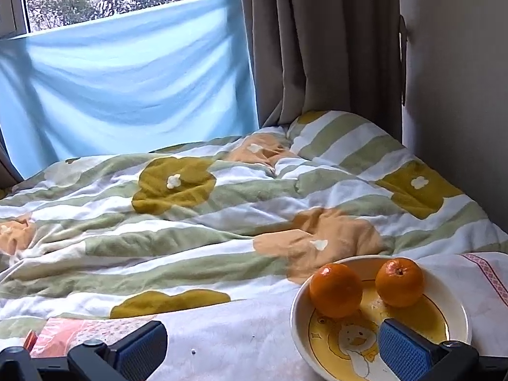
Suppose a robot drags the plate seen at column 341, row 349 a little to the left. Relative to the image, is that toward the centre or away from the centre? toward the centre
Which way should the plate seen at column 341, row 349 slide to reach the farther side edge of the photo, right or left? left
